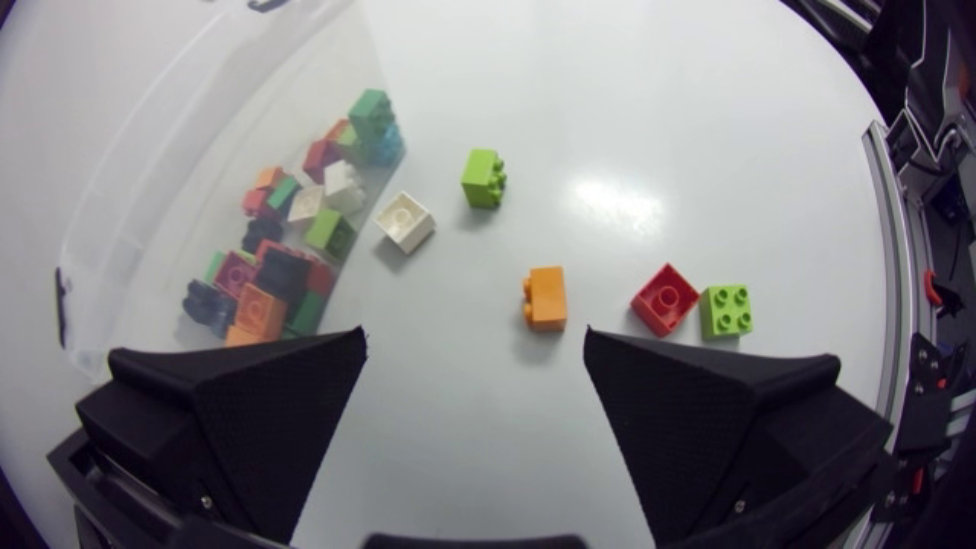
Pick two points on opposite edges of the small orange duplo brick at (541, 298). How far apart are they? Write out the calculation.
True size ≈ 2.1 cm
Endpoints: (526, 298), (565, 298)
Apparent size = 565 - 526 = 39 px
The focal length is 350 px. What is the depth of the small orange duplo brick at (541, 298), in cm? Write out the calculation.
Depth = focal length × true size / apparent size = 350 × 2.1 / 39 = 18.8 cm
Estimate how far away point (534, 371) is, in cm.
20.1
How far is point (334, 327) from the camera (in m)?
0.24
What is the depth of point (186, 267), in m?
0.12
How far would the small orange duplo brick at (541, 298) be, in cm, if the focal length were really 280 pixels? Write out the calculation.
Depth = focal length × true size / apparent size = 280 × 2.1 / 39 = 15.1 cm
